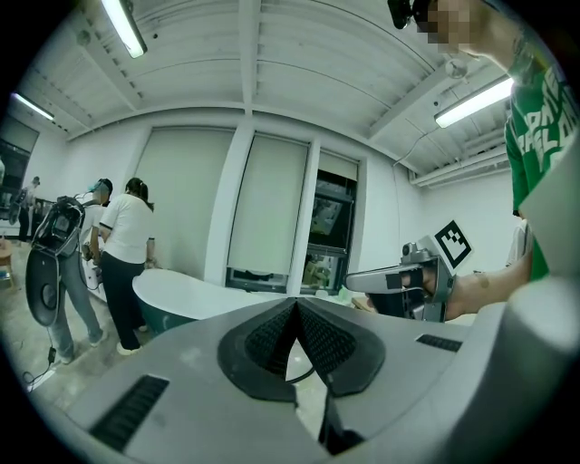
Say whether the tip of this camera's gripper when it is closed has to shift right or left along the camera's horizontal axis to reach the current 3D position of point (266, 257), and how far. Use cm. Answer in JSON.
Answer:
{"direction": "left", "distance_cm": 31.6}

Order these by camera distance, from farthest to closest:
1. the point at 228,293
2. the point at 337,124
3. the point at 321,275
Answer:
the point at 321,275
the point at 337,124
the point at 228,293

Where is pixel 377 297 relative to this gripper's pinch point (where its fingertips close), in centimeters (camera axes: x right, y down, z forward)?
(11.3, 4.0, 5.6)

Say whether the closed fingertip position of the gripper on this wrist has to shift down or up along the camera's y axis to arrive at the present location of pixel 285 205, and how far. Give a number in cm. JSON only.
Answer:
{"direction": "up", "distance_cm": 38.6}

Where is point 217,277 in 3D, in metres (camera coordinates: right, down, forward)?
(-0.816, 0.502, 1.356)

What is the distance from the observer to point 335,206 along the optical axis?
1935 mm

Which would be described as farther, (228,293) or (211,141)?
(211,141)

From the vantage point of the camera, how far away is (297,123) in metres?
1.517

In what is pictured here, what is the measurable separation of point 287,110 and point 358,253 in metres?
2.004

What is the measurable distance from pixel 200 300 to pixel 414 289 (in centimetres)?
154.5

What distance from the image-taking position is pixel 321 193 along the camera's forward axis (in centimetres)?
182.7

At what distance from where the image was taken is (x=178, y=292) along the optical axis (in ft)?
3.405

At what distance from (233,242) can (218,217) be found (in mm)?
348

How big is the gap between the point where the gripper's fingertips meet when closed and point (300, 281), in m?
1.509

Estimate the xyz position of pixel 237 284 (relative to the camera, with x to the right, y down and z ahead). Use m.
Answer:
(-0.708, 0.678, 1.652)

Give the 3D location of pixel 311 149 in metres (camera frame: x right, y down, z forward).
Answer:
(0.248, -1.098, 1.644)

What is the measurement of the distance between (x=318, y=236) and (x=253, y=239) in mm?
875

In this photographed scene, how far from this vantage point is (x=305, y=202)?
1.559 metres

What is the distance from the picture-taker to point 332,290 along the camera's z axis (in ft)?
6.396

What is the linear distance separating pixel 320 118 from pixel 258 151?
89.4 centimetres

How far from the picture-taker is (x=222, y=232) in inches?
54.49

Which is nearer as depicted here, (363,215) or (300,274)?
(300,274)

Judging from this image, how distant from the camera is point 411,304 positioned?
134 millimetres

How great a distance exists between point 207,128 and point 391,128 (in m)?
2.398

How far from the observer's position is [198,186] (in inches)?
57.66

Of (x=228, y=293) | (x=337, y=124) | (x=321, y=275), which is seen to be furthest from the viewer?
(x=321, y=275)

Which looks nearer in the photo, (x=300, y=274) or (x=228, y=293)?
(x=228, y=293)
